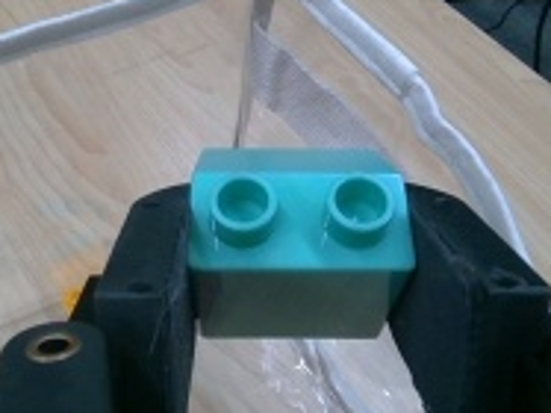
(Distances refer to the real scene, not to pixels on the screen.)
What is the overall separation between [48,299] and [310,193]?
312 millimetres

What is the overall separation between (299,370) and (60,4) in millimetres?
367

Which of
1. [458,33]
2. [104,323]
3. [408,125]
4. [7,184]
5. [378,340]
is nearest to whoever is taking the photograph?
[104,323]

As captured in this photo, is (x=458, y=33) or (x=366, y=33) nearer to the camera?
(x=366, y=33)

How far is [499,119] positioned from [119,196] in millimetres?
292

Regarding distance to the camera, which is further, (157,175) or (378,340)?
(157,175)

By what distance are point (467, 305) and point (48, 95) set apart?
0.442 meters

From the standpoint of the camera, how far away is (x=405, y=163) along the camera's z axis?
1.515ft

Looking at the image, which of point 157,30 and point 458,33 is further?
point 458,33

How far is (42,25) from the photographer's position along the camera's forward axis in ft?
0.633

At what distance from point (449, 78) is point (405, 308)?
464 millimetres

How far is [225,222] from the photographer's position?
0.278ft

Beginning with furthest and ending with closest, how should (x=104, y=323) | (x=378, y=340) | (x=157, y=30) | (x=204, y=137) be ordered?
(x=157, y=30), (x=204, y=137), (x=378, y=340), (x=104, y=323)

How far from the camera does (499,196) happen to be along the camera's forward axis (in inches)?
7.18

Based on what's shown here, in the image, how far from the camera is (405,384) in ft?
1.185

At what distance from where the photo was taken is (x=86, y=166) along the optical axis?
1.397ft

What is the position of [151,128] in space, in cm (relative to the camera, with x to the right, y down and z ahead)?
(-8.9, -5.6, 45.4)

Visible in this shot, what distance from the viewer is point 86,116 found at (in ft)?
1.490

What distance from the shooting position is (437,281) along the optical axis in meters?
0.081

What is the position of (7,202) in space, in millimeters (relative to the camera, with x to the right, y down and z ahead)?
(-173, -3, 402)

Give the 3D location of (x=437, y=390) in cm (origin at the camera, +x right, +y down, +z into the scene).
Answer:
(2.0, 2.3, 8.2)

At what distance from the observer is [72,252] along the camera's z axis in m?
0.385

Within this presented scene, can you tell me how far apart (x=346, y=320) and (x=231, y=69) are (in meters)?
0.426
